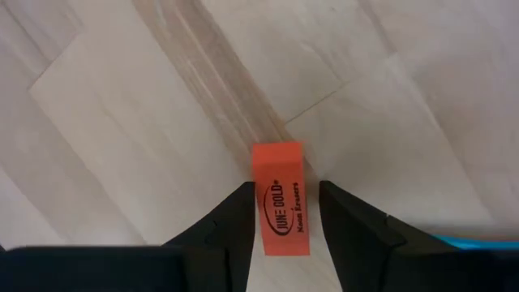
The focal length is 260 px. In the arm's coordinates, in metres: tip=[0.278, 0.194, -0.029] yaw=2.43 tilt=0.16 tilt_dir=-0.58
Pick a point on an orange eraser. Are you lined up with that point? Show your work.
Orange eraser: pixel (279, 199)
Spot straight below the gripper: (285, 191)
Error right in the image ≈ -0.001 m
Error up in the image ≈ 0.006 m (measured in the arm's xy plane; from this camera angle, the point appears below the landing spot)
Image right, in the arm's axes = (cos(yaw), sin(yaw)) = (cos(2.43), sin(2.43)) = (-0.757, 0.653)
Image up, in the arm's axes = (-sin(yaw), cos(yaw)) = (-0.653, -0.757)
Move = error right × image right + error up × image up = -0.001 × (-0.757, 0.653) + 0.006 × (-0.653, -0.757) = (-0.003, -0.005) m
New position = tip + move = (0.278, 0.194) + (-0.003, -0.005) = (0.275, 0.189) m
Length of the move = √((-0.003)² + (-0.005)²) = 0.006 m
Lined up (within 0.02 m)? 0.006 < 0.02, so yes
